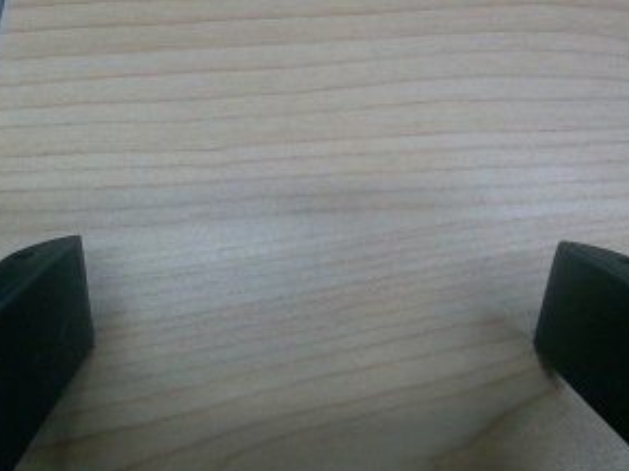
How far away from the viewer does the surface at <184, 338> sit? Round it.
0.11 metres or so.

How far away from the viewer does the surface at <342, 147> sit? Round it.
0.14 metres or so.

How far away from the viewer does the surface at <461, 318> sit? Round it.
0.12 metres or so.

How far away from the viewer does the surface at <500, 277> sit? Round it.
0.12 metres or so.

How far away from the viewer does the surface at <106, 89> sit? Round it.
0.14 metres or so.

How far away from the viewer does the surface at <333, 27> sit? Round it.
0.16 metres or so.

